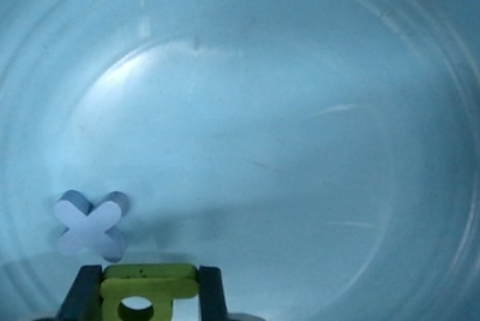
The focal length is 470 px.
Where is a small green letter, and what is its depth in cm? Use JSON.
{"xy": [142, 299], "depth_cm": 16.8}
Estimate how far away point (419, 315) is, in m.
0.165
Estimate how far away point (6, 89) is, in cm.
15.0
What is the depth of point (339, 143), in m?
0.155
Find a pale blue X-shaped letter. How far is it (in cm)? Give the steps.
Position in the image: (90, 224)
Opposite edges: (60, 221), (119, 227)
Size in pixels = √((119 - 60)² + (227 - 221)²) = 59 px
Physical size ≈ 2.1 cm
Distance from the camera = focal length · physical size / size in pixels = 470 · 2.1 / 59 = 16.7 cm
